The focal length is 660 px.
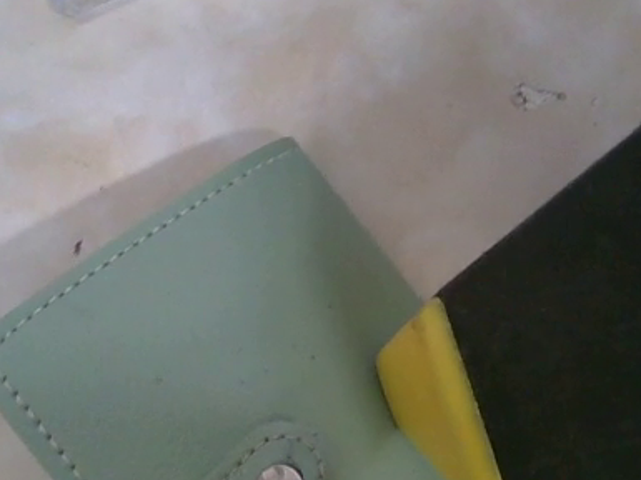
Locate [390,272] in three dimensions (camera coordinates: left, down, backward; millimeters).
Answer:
(-14, 7, -137)

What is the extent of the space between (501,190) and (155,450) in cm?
9.4

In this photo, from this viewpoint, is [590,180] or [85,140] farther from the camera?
[85,140]

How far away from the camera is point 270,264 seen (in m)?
0.114

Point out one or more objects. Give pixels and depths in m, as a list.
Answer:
- card holder (180,367): 0.103 m

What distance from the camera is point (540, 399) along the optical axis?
0.274ft

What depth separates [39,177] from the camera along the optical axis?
14.1cm

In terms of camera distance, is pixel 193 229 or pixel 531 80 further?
pixel 531 80

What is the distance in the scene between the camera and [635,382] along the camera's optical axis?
75mm

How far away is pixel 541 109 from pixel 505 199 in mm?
22

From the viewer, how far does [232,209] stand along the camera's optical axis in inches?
4.64

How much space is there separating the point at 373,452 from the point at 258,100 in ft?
0.262

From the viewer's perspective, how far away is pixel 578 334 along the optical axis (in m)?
0.079

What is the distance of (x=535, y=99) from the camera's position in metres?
0.152

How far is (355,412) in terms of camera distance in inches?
4.37

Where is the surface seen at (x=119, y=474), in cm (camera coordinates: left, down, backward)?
(3.1, 3.5, -9.6)

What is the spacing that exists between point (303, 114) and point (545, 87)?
55 mm

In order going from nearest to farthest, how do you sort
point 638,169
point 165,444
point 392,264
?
point 638,169 → point 165,444 → point 392,264
